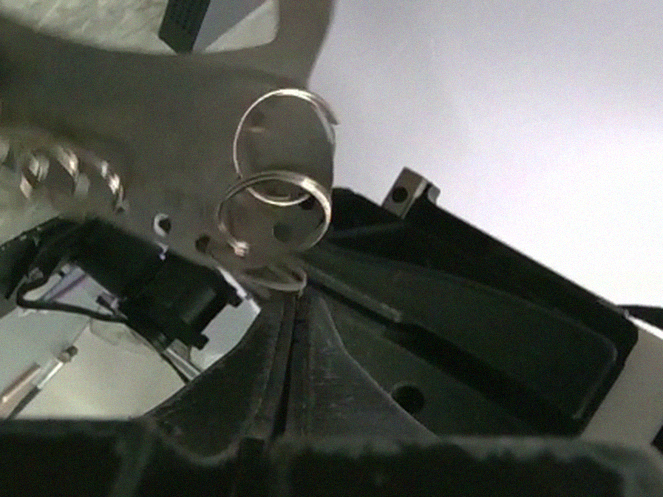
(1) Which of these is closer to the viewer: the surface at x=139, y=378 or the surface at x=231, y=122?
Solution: The surface at x=231, y=122 is the nearer one.
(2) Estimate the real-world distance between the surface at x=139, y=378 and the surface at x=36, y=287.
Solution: approx 698 mm
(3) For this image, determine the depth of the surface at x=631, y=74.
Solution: Somewhere near 713 mm.
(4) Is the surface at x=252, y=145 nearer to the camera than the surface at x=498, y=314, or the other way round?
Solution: Should be the surface at x=252, y=145.
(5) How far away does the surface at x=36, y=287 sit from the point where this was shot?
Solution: 563 mm, roughly.
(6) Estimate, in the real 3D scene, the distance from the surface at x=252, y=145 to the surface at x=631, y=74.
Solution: About 681 mm.
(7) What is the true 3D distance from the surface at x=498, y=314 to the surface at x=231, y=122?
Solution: It comes to 90 mm.
